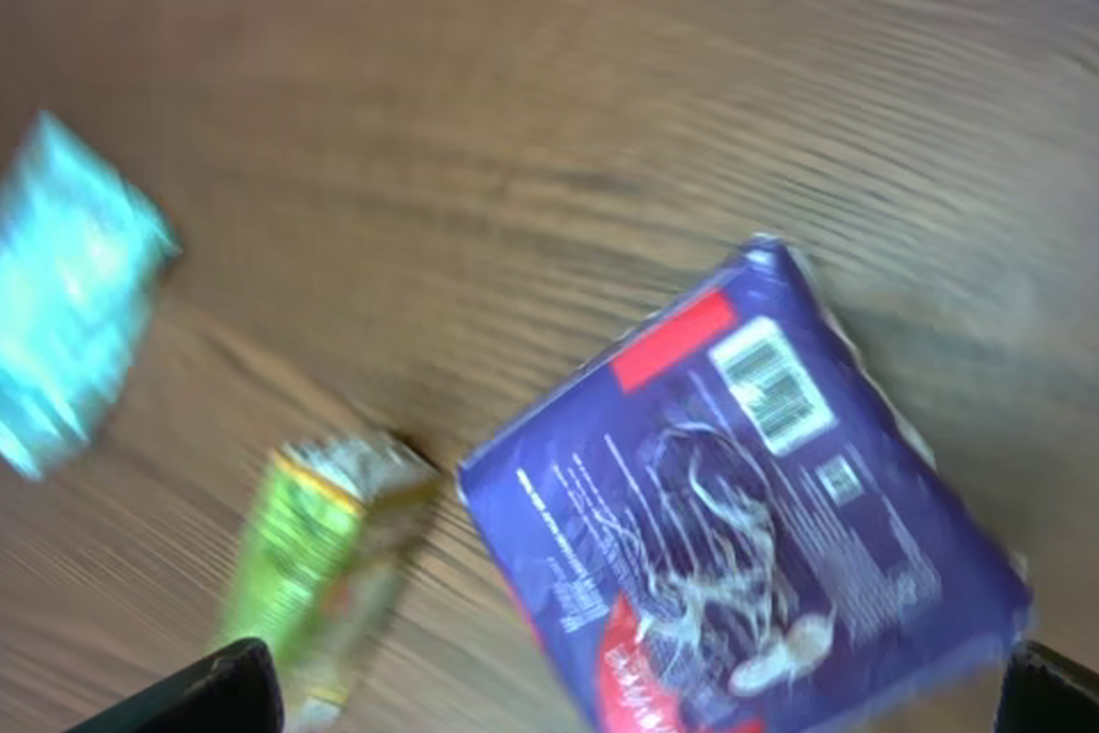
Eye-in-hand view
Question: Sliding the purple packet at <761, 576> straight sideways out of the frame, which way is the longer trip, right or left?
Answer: Left

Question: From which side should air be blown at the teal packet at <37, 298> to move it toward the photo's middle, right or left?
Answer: Left

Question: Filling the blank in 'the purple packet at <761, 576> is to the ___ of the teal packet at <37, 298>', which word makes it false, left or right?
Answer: Left

